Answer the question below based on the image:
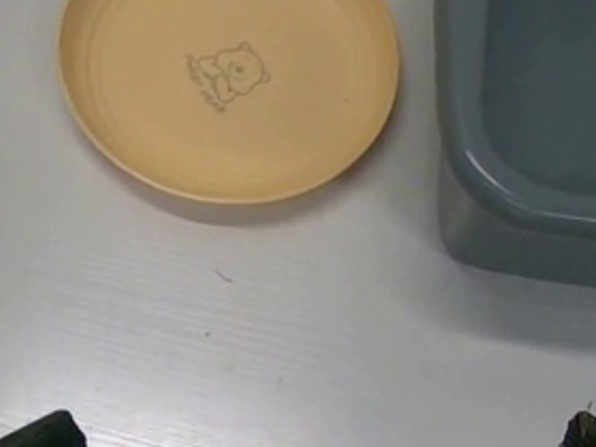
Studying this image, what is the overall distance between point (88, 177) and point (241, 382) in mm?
146

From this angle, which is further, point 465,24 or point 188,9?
point 188,9

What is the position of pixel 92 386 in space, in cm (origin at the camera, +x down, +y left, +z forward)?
(8.6, 10.8, 44.2)

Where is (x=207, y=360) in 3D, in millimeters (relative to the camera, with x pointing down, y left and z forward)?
(75, 49, 452)

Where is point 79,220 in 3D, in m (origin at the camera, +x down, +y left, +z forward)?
(-0.001, 0.121, 0.477)

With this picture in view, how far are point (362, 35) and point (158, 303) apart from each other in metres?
0.208

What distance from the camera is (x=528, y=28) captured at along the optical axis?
1.808 ft

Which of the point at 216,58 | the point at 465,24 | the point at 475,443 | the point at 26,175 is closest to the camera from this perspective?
the point at 465,24

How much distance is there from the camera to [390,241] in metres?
0.486

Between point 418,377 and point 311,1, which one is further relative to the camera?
point 311,1

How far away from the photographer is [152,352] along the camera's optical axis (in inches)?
17.76

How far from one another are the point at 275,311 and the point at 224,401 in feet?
0.188

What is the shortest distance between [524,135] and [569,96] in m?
0.043

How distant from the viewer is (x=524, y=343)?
46.9 centimetres

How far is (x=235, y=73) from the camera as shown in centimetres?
51.7

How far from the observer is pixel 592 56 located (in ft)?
1.795

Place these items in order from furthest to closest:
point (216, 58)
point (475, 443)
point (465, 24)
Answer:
point (216, 58) > point (475, 443) > point (465, 24)

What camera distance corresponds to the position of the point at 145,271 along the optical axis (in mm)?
468

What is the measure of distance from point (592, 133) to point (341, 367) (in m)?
0.222

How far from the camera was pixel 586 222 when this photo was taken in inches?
13.55

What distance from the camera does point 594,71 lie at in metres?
0.543

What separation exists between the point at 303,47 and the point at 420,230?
13.4 centimetres

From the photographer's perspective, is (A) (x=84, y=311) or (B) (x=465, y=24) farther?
(A) (x=84, y=311)
